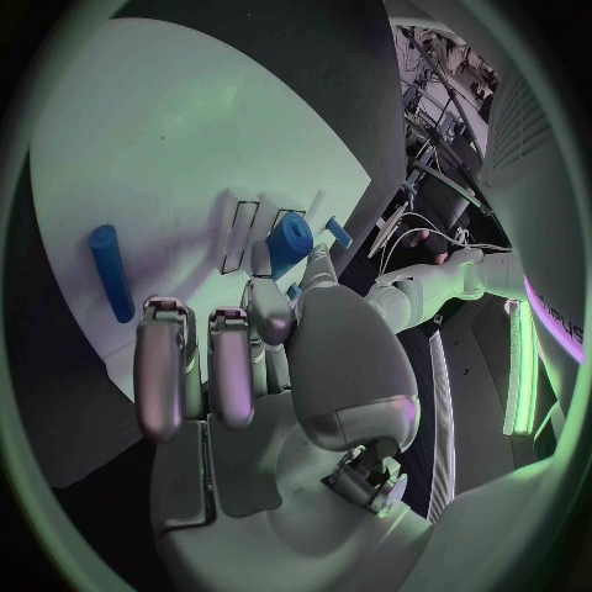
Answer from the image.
### Depth estimate for the point at <183, 296>, please.
12.3 centimeters.

### Depth estimate for the point at <294, 156>, please.
11.5 centimeters.

### Depth estimate for the point at <205, 274>, please.
12.9 centimeters.

### Depth estimate for the point at <222, 122>, please.
6.4 centimeters.

